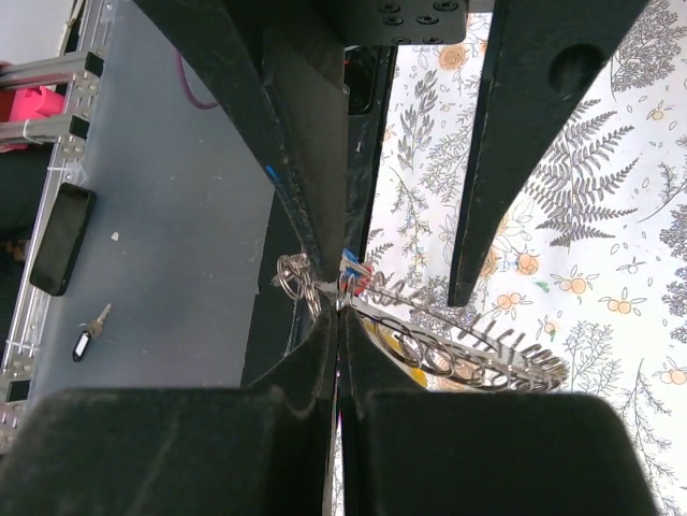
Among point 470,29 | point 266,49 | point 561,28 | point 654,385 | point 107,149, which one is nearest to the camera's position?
point 561,28

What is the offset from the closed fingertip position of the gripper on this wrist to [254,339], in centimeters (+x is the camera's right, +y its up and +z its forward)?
(-9.9, -6.7, 32.7)

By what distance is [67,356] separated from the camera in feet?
2.002

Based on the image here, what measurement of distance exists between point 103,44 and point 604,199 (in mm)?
772

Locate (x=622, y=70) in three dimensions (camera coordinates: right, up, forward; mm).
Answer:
(244, 169, 366)

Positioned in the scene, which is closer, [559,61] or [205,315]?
[559,61]

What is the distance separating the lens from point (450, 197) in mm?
411

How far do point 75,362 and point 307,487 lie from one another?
2.207 feet

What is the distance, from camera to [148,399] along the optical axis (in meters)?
0.033

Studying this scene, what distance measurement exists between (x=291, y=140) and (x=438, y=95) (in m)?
0.378

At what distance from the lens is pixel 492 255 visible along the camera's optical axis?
0.386 m

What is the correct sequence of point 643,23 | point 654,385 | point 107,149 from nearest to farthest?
point 654,385 → point 643,23 → point 107,149

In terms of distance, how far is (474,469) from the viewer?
3.0 cm

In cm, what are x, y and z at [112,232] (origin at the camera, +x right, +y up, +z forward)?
(-33.8, 4.4, 61.2)

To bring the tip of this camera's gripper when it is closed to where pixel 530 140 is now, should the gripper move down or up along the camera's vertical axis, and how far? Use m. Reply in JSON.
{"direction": "up", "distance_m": 0.043}

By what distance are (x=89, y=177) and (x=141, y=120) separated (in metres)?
0.127

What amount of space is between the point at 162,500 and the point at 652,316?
395mm

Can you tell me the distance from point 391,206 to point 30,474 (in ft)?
1.367

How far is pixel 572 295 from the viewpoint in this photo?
0.354 meters

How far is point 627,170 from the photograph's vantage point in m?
0.352

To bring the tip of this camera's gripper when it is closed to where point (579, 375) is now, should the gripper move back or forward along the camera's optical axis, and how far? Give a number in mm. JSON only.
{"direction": "forward", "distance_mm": 193}

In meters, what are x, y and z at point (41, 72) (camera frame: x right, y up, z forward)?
(-0.518, 0.325, 0.714)

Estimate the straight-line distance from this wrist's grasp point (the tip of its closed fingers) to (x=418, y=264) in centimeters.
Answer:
27.5

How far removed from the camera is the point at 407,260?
41.8 centimetres

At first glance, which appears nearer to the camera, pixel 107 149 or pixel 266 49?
pixel 266 49

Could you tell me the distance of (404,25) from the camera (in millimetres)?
121

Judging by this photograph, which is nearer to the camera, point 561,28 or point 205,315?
point 561,28
